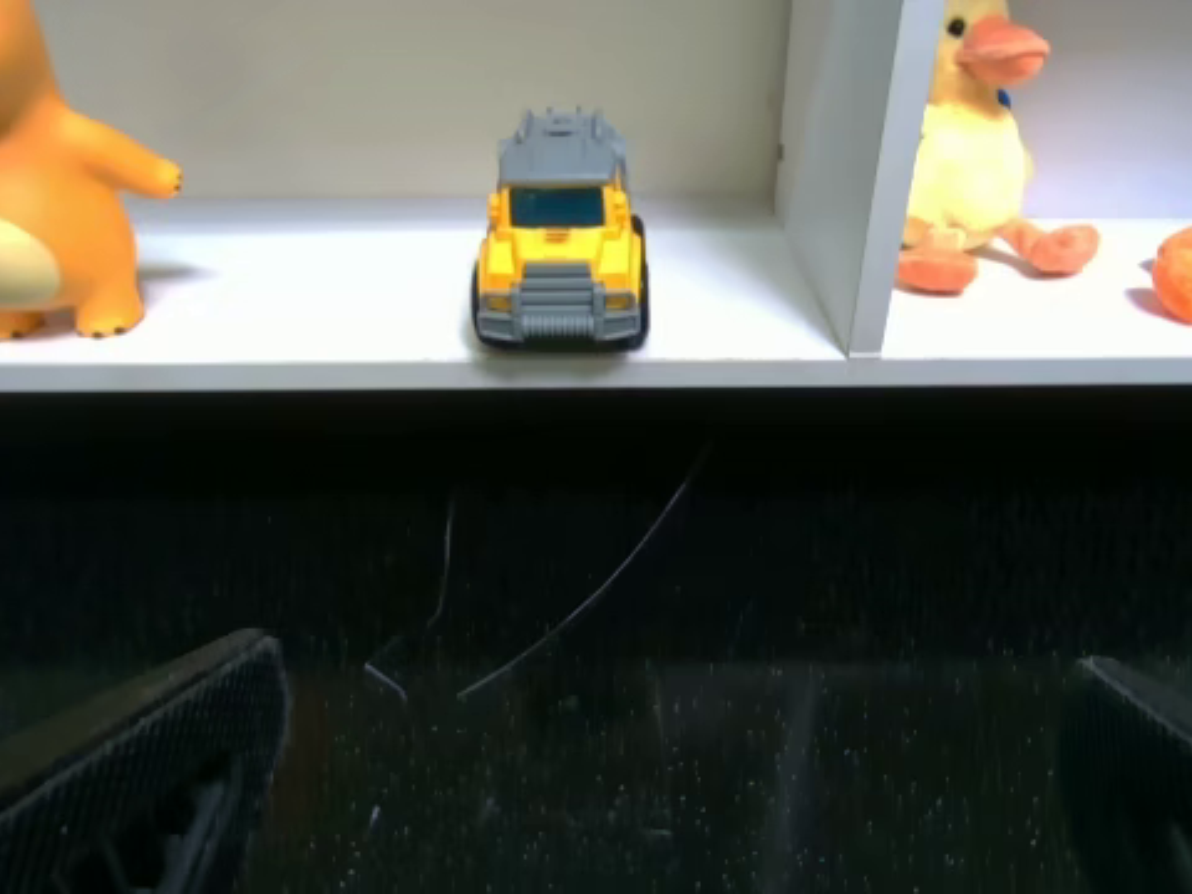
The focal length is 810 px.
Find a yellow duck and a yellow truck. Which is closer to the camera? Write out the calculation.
Yellow duck: at (974, 162), depth ≈ 33.7 cm
Yellow truck: at (559, 289), depth ≈ 26.7 cm
Compare the depths: 26.7 < 33.7
Closer to the camera: yellow truck
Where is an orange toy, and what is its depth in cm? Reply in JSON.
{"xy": [13, 170], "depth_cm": 27.1}
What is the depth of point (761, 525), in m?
0.359
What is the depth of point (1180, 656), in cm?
29.4
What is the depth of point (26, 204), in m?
0.274
